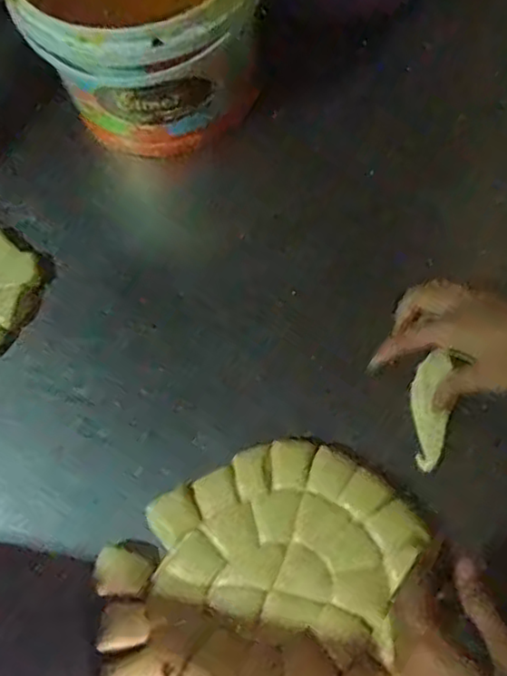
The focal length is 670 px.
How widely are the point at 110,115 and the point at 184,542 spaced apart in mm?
400

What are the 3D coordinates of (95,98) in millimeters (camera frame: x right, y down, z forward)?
(-148, -225, 626)

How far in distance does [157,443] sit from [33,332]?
0.154 metres

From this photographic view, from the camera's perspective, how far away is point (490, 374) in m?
0.481

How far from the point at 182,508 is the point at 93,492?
8.2 cm

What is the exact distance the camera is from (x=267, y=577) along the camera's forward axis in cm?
49.5

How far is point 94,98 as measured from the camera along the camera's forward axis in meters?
0.627

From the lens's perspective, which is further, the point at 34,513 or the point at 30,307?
the point at 30,307

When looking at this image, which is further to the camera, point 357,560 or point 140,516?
point 140,516

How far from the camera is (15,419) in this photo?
1.938 feet

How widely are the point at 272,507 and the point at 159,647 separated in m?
0.126

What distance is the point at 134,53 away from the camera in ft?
1.800

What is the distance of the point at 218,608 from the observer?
489 mm

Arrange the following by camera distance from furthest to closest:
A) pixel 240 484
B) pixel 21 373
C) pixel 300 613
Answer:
1. pixel 21 373
2. pixel 240 484
3. pixel 300 613

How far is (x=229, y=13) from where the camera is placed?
1.849 feet

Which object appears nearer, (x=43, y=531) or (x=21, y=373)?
(x=43, y=531)

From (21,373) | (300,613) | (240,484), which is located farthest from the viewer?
(21,373)

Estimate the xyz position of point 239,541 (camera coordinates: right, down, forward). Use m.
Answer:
(-0.010, 0.154, 0.512)

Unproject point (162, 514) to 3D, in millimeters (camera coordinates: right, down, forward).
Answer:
(-71, 139, 533)

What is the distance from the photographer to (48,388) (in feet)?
1.966

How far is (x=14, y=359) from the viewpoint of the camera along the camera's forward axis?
1.987 feet

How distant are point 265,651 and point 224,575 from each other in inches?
2.32

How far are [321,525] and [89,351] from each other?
257mm
